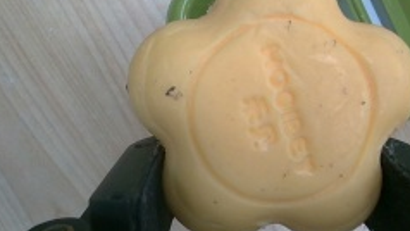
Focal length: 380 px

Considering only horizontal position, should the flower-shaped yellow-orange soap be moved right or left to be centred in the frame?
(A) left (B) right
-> A
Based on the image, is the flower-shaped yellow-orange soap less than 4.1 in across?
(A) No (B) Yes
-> B
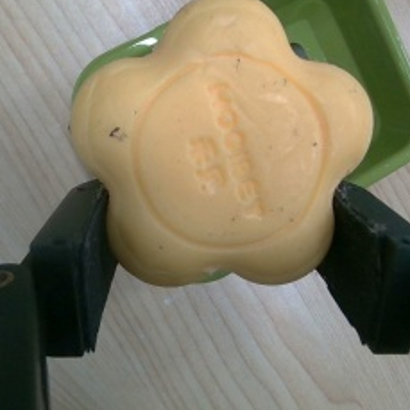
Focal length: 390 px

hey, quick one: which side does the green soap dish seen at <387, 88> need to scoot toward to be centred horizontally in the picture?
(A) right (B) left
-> B
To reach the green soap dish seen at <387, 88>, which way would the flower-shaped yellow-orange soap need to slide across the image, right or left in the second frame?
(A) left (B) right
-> B
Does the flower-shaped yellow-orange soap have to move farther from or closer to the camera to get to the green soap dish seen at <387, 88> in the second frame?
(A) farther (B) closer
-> A
